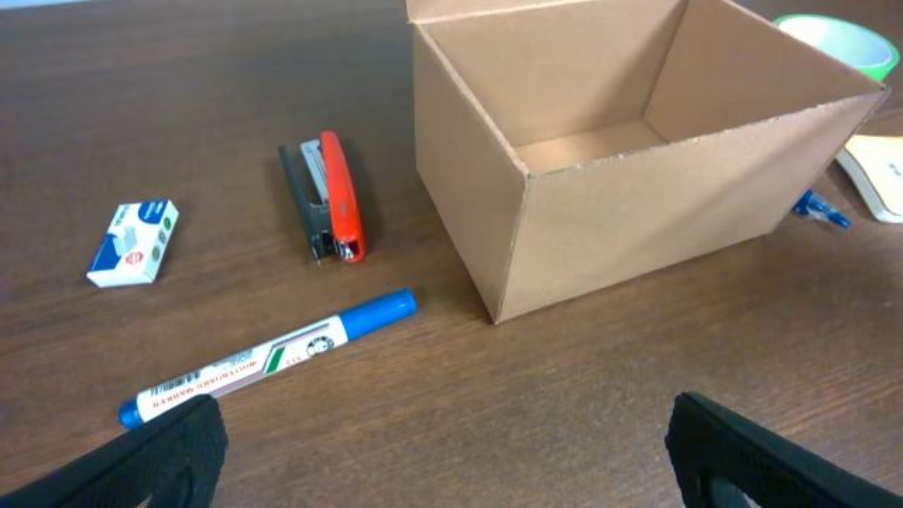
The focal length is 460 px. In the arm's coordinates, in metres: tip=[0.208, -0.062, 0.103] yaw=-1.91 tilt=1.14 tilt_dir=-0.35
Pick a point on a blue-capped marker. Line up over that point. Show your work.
Blue-capped marker: pixel (280, 353)
Going straight down, the gripper lands: below the picture
Gap right in the picture ≈ -0.078 m
Gap up in the picture ≈ 0.065 m
Picture right, in the arm's axes = (cos(yaw), sin(yaw)) = (cos(-1.91), sin(-1.91)) = (-0.333, -0.943)
Picture up, in the arm's axes = (-sin(yaw), cos(yaw)) = (0.943, -0.333)
Move = gap right * picture right + gap up * picture up = -0.078 * (-0.333, -0.943) + 0.065 * (0.943, -0.333) = (0.087, 0.052) m
Goal = tip + move = (0.208, -0.062) + (0.087, 0.052) = (0.295, -0.010) m
Length of the move = sqrt(0.087^2 + 0.052^2) = 0.101 m
Lined up to begin with (within 0.02 m)? 0.101 >= 0.02, so no
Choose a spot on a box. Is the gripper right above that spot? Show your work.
Box: pixel (635, 124)
Going straight down, the gripper lands: below the picture
Gap right in the picture ≈ 0.145 m
Gap up in the picture ≈ 0.271 m
Picture right, in the arm's axes = (cos(yaw), sin(yaw)) = (cos(-1.91), sin(-1.91)) = (-0.333, -0.943)
Picture up, in the arm's axes = (-sin(yaw), cos(yaw)) = (0.943, -0.333)
Move = gap right * picture right + gap up * picture up = 0.145 * (-0.333, -0.943) + 0.271 * (0.943, -0.333) = (0.207, -0.227) m
Goal = tip + move = (0.208, -0.062) + (0.207, -0.227) = (0.415, -0.289) m
Length of the move = sqrt(0.207^2 + (-0.227)^2) = 0.307 m
Lined up (within 0.02 m)? 0.307 >= 0.02, so no
